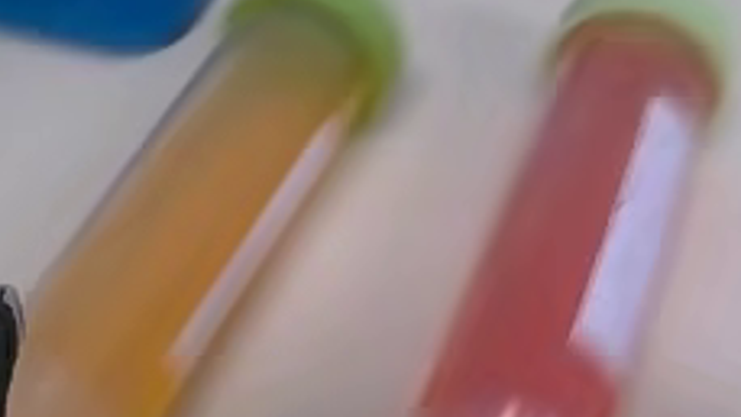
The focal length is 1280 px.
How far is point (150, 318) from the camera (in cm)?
19.2
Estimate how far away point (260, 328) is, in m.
0.21
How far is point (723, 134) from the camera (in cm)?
24.2
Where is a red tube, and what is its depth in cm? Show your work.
Pixel: (574, 256)
Edge pixels: (490, 242), (655, 301)
Apparent size = √((655 - 490)² + (301 - 242)²) = 175 px
Real size ≈ 2.7 cm
Distance = focal length · real size / apparent size = 1280 · 2.7 / 175 = 19.7 cm
